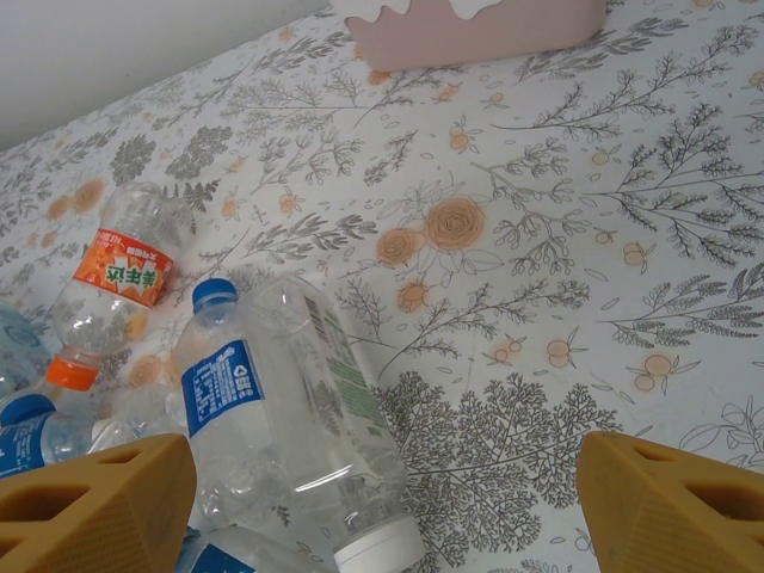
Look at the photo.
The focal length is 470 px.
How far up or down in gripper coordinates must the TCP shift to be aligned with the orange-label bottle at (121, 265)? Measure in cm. Down by 6 cm
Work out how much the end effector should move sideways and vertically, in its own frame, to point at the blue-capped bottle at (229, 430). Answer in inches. Left by 3 in, down by 4 in
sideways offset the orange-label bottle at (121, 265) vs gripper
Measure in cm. Left by 19 cm
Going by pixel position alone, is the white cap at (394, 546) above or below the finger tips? Below
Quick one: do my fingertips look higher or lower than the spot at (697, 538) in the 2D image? Higher
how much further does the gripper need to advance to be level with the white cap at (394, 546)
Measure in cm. 6 cm
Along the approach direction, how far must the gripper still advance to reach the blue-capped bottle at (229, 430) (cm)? 11 cm
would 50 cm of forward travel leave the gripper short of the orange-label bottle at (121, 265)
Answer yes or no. No
